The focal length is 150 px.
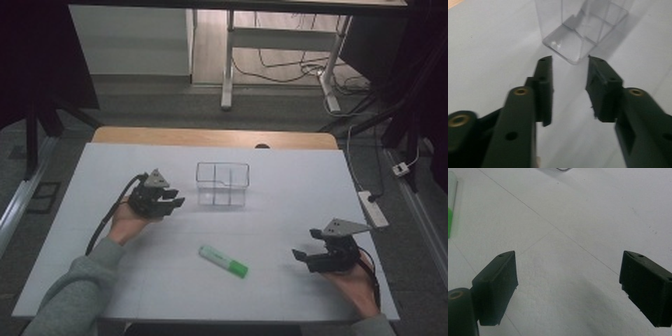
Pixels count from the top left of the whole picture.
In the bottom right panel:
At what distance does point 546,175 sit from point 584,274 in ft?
0.545

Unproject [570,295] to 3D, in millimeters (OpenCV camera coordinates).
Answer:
(9, 37, 131)

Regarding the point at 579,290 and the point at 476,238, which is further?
the point at 476,238

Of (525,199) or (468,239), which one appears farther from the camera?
(525,199)

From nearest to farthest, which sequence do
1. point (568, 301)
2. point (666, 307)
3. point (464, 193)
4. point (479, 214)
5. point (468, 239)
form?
1. point (666, 307)
2. point (568, 301)
3. point (468, 239)
4. point (479, 214)
5. point (464, 193)

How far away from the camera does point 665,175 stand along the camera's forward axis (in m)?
0.230

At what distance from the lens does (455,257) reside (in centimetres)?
14.9

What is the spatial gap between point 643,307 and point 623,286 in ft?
0.057

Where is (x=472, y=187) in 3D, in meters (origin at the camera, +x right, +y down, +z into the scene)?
(-0.126, -0.093, 0.212)

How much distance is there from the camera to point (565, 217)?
179 mm

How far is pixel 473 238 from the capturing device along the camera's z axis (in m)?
0.162

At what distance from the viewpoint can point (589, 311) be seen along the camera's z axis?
0.124 meters

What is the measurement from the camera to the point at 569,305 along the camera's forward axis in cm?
12.6

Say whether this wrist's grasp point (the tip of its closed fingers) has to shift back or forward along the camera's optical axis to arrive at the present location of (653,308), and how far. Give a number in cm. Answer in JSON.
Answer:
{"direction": "back", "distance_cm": 4.0}

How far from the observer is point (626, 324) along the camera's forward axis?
4.71 inches

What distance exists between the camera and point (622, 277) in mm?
96

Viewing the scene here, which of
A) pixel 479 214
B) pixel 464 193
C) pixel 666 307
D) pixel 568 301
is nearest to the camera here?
pixel 666 307

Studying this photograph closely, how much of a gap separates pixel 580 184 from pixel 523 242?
0.122 m

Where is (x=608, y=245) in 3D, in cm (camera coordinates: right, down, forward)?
(5.0, -0.7, 15.9)

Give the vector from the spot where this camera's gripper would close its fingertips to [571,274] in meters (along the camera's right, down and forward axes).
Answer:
(0.006, 0.015, 0.028)

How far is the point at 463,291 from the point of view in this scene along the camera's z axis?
6.4 centimetres

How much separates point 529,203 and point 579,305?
0.449 feet

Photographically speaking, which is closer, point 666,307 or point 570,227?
point 666,307

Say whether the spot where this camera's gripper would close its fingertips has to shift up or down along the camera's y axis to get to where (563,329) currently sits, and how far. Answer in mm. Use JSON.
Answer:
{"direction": "down", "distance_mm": 53}

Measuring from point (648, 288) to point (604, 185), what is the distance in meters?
0.179

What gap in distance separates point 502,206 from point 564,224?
0.084m

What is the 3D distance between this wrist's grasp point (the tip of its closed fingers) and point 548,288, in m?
0.036
